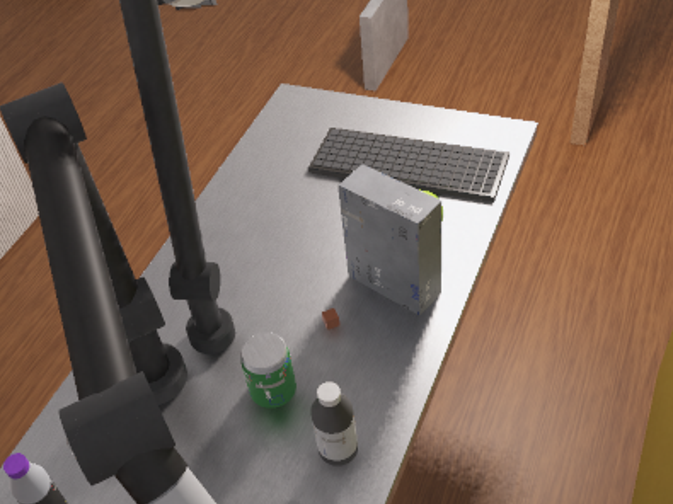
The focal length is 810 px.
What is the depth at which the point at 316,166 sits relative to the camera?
5.171ft

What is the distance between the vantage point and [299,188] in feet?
5.110

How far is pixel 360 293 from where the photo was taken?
1362mm

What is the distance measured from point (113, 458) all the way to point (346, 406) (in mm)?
419

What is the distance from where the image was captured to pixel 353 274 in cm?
137.7

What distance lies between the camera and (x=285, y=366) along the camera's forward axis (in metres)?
1.169

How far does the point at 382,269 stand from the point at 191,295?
30.9 cm

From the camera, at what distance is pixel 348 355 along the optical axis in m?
1.277

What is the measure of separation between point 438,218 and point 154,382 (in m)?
0.495

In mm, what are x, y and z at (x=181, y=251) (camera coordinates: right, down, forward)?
(-224, -1, 1167)

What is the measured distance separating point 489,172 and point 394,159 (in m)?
0.179

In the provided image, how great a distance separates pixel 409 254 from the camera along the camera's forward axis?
122.9 cm

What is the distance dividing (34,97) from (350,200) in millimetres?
482

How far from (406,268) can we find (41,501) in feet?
2.032

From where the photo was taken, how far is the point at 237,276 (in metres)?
1.412

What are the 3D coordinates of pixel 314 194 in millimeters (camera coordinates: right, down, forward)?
(-42, -108, 1540)

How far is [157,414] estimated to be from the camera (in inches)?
28.71

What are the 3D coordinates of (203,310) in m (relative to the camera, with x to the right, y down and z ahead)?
(-0.204, 0.091, 1.242)
